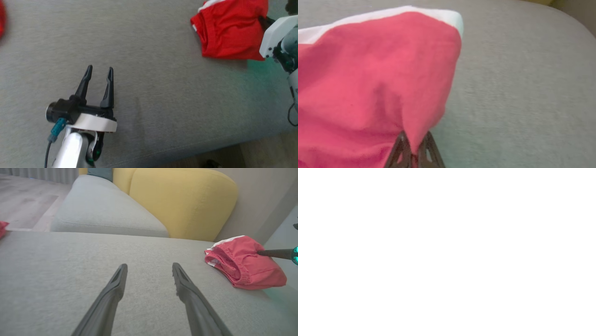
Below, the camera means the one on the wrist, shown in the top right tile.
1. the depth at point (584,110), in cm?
25.0 cm
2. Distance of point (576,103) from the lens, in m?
0.254 m
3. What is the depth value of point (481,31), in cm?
28.5 cm
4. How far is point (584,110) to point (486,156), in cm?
13.8 cm
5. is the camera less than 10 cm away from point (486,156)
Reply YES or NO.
NO
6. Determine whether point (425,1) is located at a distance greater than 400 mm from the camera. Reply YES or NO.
NO
